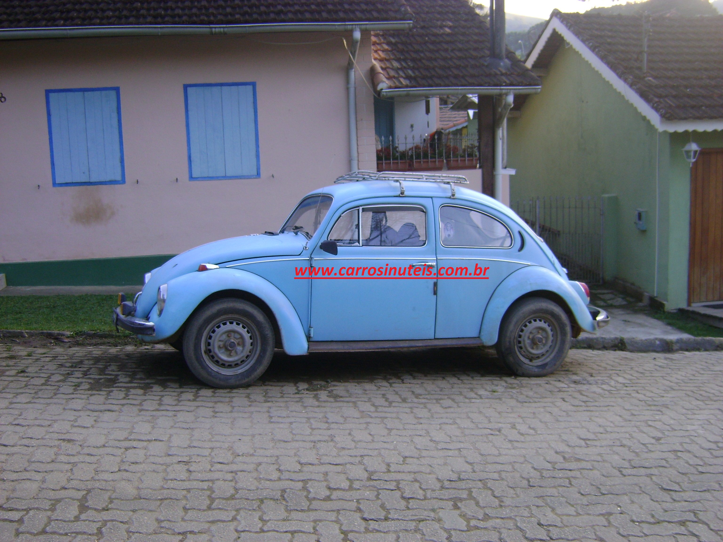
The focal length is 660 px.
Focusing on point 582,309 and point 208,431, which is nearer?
point 208,431

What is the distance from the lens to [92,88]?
10398mm

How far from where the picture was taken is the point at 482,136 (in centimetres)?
1126

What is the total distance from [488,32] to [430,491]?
10.2 m

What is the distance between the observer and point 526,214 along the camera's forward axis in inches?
542

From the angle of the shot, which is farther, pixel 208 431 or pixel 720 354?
pixel 720 354

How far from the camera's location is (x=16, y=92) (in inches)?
405

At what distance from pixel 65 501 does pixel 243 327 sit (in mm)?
2233

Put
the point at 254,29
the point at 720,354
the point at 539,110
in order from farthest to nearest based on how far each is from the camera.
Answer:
1. the point at 539,110
2. the point at 254,29
3. the point at 720,354

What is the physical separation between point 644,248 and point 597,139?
3.13 meters

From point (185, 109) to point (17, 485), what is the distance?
25.3ft

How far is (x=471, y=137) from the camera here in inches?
446

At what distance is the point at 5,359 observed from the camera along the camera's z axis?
6.59 m

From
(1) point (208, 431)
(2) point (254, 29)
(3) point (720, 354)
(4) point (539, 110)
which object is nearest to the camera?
(1) point (208, 431)

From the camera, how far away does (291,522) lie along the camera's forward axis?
11.7 feet

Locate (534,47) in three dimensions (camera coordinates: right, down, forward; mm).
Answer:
(4045, -5228, 15406)

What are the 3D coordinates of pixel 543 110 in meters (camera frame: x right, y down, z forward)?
(4.46, -3.95, 16.16)

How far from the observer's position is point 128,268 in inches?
417

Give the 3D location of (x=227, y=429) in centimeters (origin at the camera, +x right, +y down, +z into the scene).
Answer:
(-99, 116, 484)

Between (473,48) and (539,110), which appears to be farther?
(539,110)

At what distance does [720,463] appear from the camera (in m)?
4.51

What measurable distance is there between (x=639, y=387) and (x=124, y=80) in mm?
8678

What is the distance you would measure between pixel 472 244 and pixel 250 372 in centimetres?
237
